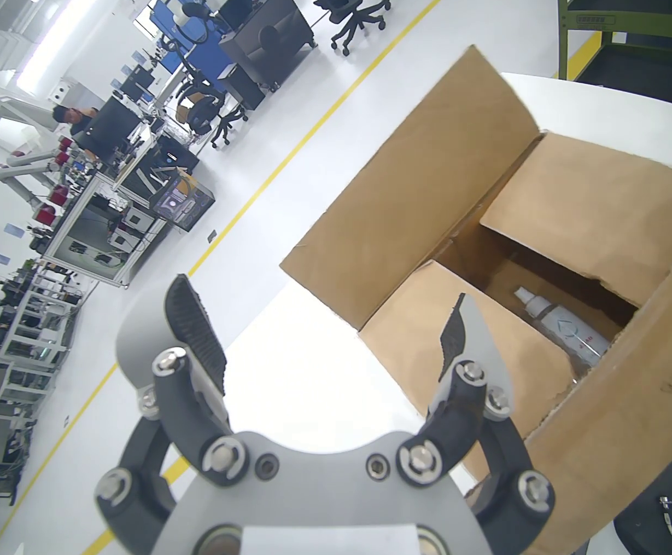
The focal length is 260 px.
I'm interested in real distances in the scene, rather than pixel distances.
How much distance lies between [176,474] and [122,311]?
218.1 cm

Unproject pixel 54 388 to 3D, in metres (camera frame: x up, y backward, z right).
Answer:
(-1.504, -3.093, -3.808)

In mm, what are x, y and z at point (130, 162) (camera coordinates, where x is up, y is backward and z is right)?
(1096, -2331, -1951)

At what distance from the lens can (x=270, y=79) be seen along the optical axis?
9.665 feet

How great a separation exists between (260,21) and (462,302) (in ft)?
12.28

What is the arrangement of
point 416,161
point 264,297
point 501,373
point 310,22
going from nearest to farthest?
point 501,373 → point 416,161 → point 264,297 → point 310,22

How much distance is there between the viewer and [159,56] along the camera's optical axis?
3.64 meters

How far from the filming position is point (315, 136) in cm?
208.1

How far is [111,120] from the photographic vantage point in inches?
96.89

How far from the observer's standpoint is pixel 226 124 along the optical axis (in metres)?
3.22

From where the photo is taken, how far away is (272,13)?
2587 millimetres

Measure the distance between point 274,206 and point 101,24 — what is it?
15.502 feet

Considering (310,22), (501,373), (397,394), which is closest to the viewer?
(501,373)

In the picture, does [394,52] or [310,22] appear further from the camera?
[310,22]

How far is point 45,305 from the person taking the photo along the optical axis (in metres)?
3.52

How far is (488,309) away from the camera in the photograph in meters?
0.24

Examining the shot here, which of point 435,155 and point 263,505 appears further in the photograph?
point 435,155

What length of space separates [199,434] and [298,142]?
2.44 meters

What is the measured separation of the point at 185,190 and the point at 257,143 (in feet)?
2.86

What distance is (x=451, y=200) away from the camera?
0.907 feet

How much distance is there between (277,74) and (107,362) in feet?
11.96

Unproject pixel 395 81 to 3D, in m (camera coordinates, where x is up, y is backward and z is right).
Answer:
(1.373, -1.815, 0.414)

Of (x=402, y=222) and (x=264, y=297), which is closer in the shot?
(x=402, y=222)
